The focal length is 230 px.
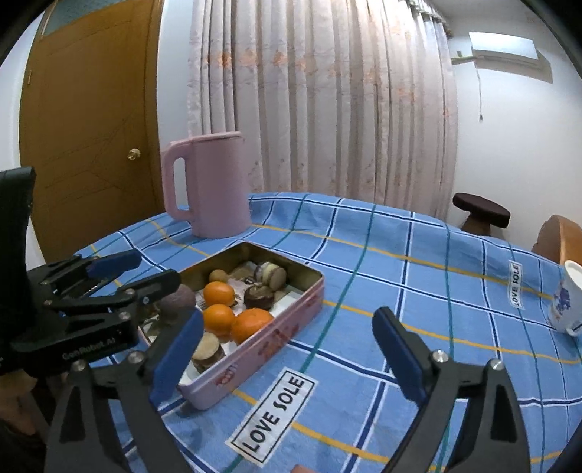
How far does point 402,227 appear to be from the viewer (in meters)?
0.389

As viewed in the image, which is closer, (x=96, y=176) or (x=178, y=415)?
(x=178, y=415)

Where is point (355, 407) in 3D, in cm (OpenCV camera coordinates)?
(5.7, 14.7, 15.0)

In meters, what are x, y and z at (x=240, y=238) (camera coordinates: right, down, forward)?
(-0.103, 0.004, 0.458)

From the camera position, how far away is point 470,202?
150.3cm

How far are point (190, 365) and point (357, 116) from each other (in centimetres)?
149.4

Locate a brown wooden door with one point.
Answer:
(93,116)

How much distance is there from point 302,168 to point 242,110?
0.473 meters

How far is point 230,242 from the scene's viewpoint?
0.442m

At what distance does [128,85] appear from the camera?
2.245 feet

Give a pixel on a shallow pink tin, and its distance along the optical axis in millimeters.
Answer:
(256, 350), 185 millimeters

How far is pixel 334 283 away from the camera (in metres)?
0.317

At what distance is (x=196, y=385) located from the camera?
5.31 inches

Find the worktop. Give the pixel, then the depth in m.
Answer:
[423, 291], 0.287 m

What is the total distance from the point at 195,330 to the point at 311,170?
1.314 metres

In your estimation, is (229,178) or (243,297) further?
(229,178)

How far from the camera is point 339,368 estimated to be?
7.52 inches

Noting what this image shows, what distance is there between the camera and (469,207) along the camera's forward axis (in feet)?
4.973

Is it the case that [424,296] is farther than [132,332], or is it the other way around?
[424,296]

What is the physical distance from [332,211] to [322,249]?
3.79 inches
